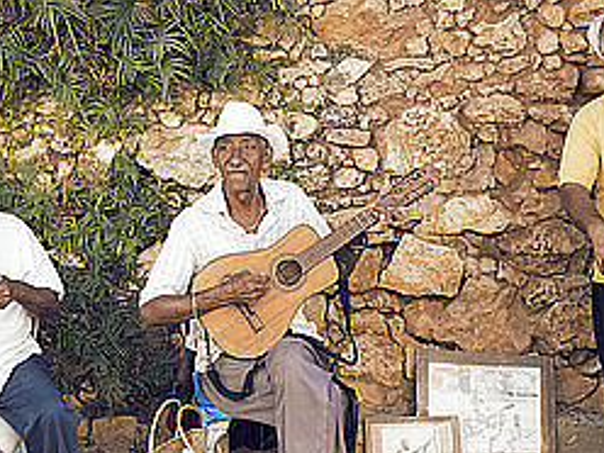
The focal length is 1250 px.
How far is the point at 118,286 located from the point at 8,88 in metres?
0.99

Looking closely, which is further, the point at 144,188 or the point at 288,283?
the point at 144,188

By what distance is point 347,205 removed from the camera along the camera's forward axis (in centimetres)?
556

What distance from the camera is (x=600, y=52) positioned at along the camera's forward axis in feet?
16.2

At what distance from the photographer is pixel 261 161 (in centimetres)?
471

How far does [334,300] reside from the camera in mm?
5625

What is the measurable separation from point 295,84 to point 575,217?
1382 millimetres

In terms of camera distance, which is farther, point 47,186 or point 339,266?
point 47,186

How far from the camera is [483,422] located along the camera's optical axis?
214 inches

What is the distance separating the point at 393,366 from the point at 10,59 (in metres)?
2.15

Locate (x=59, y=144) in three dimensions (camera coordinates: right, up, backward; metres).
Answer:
(-1.07, 0.36, -5.48)

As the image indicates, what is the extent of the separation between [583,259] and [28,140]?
2483 millimetres

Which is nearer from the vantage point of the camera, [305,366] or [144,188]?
[305,366]

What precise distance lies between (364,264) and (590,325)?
3.31 feet

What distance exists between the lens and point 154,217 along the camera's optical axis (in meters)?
5.43

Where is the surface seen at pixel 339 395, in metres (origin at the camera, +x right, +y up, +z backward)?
(0.13, -0.59, -4.36)

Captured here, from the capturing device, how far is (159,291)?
4.54 meters

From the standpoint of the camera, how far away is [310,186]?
553 cm

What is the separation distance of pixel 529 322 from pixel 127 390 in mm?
1789

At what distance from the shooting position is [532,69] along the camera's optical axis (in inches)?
220

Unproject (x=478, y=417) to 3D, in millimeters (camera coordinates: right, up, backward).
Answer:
(746, -815, -5440)
